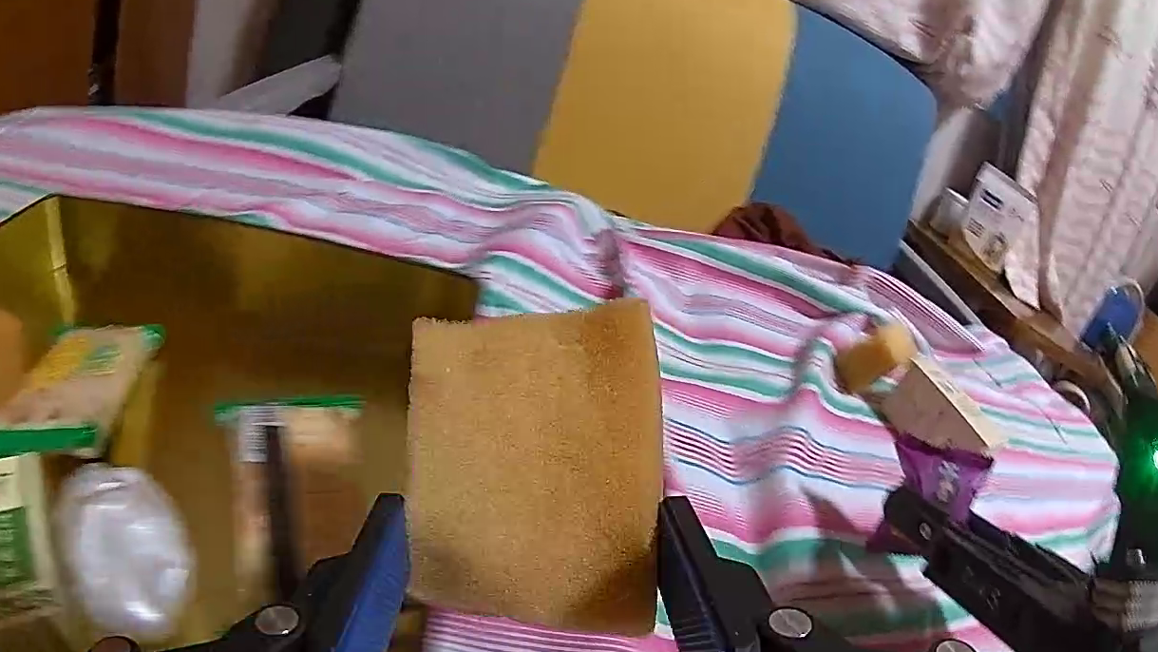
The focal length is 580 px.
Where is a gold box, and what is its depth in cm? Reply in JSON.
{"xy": [269, 279], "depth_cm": 27.9}
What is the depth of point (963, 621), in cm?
23.0
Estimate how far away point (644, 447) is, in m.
0.124
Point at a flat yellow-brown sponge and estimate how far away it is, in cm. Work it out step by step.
Location: (534, 460)
Edge pixels: (528, 624), (542, 314)
Size in the image = sqrt((542 - 528)**2 + (624 - 314)**2) = 310 px
True size ~ 7.2 cm
Depth = focal length * true size / size in the image = 580 * 7.2 / 310 = 13.5 cm
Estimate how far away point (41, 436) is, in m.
0.148
